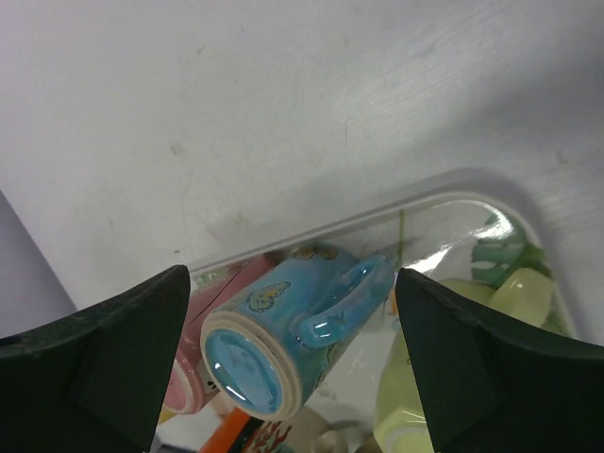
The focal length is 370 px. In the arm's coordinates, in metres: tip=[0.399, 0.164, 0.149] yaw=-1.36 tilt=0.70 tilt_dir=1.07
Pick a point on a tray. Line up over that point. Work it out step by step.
Tray: pixel (456, 235)
Going straight down, the gripper lands at: (404, 181)
Offset right in the image ≈ 0.040 m
Offset up in the image ≈ -0.030 m
Image right, in the arm's axes = (cos(yaw), sin(yaw)) = (cos(-1.36), sin(-1.36)) = (0.209, -0.978)
Image up, in the arm's axes = (-sin(yaw), cos(yaw)) = (0.978, 0.209)
Move = offset right * image right + offset up * image up = 0.040 * (0.209, -0.978) + (-0.030) * (0.978, 0.209) = (-0.021, -0.045) m
Goal = tip + move = (0.399, 0.164) + (-0.021, -0.045) = (0.378, 0.119) m
Distance to move = sqrt((-0.021)^2 + (-0.045)^2) = 0.050 m
Lined up to begin with (within 0.02 m)? 0.050 >= 0.02, so no
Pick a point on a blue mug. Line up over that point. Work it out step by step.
Blue mug: pixel (274, 340)
Going straight down, the gripper lands at: (404, 181)
Offset right in the image ≈ -0.032 m
Offset up in the image ≈ -0.071 m
Image right, in the arm's axes = (cos(yaw), sin(yaw)) = (cos(-1.36), sin(-1.36)) = (0.209, -0.978)
Image up, in the arm's axes = (-sin(yaw), cos(yaw)) = (0.978, 0.209)
Move = offset right * image right + offset up * image up = -0.032 * (0.209, -0.978) + (-0.071) * (0.978, 0.209) = (-0.076, 0.016) m
Goal = tip + move = (0.399, 0.164) + (-0.076, 0.016) = (0.323, 0.180) m
Distance to move = sqrt((-0.076)^2 + 0.016^2) = 0.078 m
Lined up to begin with (within 0.02 m)? 0.078 >= 0.02, so no
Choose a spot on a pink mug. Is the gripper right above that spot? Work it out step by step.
Pink mug: pixel (192, 387)
Going straight down, the gripper lands at: (404, 181)
Offset right in the image ≈ -0.107 m
Offset up in the image ≈ -0.149 m
Image right, in the arm's axes = (cos(yaw), sin(yaw)) = (cos(-1.36), sin(-1.36)) = (0.209, -0.978)
Image up, in the arm's axes = (-sin(yaw), cos(yaw)) = (0.978, 0.209)
Move = offset right * image right + offset up * image up = -0.107 * (0.209, -0.978) + (-0.149) * (0.978, 0.209) = (-0.168, 0.074) m
Goal = tip + move = (0.399, 0.164) + (-0.168, 0.074) = (0.231, 0.238) m
Distance to move = sqrt((-0.168)^2 + 0.074^2) = 0.184 m
Lined up (within 0.02 m)? 0.184 >= 0.02, so no
